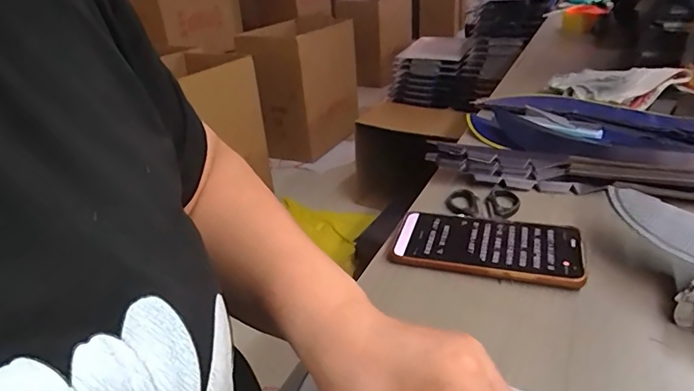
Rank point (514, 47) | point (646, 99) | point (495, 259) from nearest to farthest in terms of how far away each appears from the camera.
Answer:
point (495, 259) → point (646, 99) → point (514, 47)

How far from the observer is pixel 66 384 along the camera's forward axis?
138 millimetres

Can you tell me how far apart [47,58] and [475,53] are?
203.3 cm

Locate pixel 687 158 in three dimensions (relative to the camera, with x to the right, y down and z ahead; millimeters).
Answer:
(381, -41, 518)

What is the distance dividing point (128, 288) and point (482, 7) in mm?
2121

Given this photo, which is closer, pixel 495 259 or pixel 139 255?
pixel 139 255

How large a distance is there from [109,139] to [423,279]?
0.977 ft

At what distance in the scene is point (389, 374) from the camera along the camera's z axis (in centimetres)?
21.4

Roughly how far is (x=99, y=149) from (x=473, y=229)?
0.346 meters

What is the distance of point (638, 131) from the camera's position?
657 mm

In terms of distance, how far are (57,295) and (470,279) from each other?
1.060ft

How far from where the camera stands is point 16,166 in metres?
0.148

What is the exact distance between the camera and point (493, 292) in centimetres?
39.0

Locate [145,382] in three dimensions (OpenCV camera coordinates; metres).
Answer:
(-0.067, 0.062, 0.154)

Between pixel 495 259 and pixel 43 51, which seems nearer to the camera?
pixel 43 51

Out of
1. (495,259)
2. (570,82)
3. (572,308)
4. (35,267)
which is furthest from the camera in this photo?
(570,82)

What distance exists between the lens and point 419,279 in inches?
16.20

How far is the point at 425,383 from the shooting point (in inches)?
8.18

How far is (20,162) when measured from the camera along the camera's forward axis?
14.9 cm

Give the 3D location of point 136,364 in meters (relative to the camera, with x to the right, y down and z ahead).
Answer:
(-0.070, 0.056, 0.154)

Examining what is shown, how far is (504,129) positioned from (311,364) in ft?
1.713

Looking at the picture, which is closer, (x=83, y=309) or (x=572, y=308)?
(x=83, y=309)

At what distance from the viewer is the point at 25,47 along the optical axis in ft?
0.532
